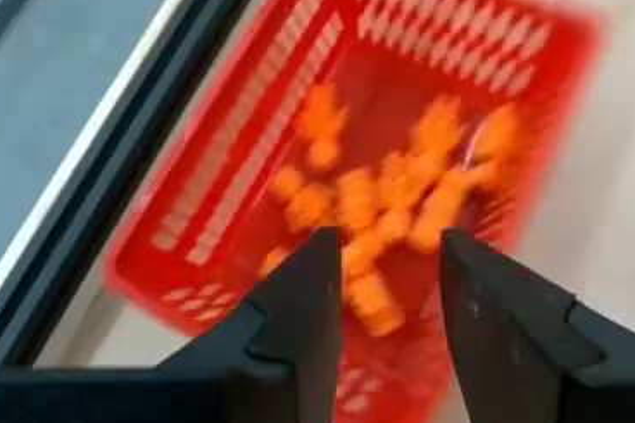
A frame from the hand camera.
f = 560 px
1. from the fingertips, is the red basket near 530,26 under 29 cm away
yes
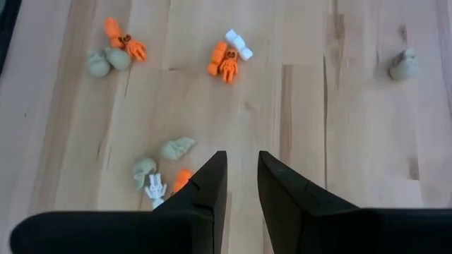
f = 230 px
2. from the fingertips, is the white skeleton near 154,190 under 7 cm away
no
